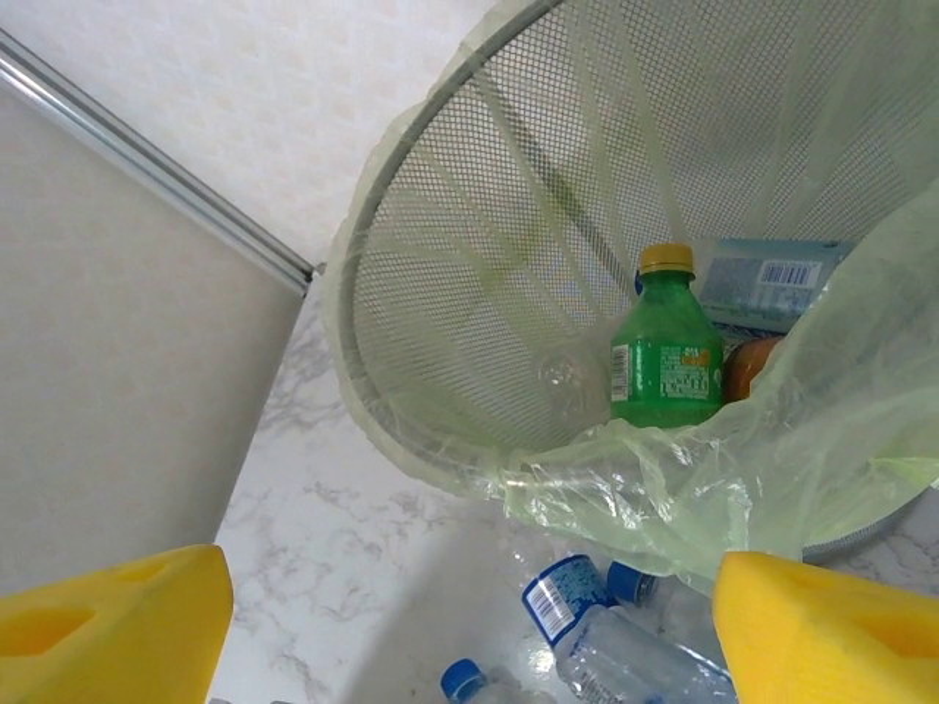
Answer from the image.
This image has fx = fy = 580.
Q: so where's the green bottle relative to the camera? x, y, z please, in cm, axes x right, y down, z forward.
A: (10.4, -0.1, 30.3)
